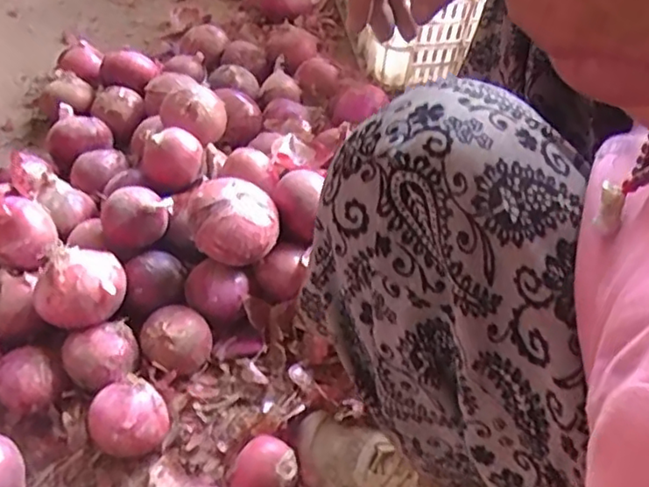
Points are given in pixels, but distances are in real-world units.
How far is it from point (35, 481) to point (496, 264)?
0.581 metres

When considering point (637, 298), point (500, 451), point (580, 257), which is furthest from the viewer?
point (500, 451)

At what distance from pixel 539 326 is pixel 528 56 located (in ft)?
0.836

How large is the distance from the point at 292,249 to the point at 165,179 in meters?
0.188

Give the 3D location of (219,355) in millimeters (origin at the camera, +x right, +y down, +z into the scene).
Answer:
(-125, 132, 752)

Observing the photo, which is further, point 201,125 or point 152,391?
point 201,125

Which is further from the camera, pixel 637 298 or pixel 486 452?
pixel 486 452

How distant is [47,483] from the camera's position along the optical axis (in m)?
0.650

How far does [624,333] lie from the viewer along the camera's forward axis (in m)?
0.201

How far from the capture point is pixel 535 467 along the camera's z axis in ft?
1.023

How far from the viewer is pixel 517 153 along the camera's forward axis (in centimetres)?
28.5

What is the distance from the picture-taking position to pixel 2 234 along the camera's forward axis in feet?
2.383

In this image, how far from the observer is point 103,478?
0.649 m

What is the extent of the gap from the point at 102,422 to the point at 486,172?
502mm

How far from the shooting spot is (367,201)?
0.306 m

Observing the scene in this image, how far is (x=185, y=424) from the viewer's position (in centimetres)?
67.8

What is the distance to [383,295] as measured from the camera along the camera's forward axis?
0.306 meters

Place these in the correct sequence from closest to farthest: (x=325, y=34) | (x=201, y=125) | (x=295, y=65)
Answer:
(x=201, y=125) < (x=295, y=65) < (x=325, y=34)

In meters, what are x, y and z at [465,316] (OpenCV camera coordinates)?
(0.063, 0.033, 0.282)

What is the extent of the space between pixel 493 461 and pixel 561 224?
0.131 meters

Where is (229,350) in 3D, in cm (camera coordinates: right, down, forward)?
(-11.3, 12.8, 75.8)

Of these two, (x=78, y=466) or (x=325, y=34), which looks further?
(x=325, y=34)

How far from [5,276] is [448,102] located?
61.5 centimetres
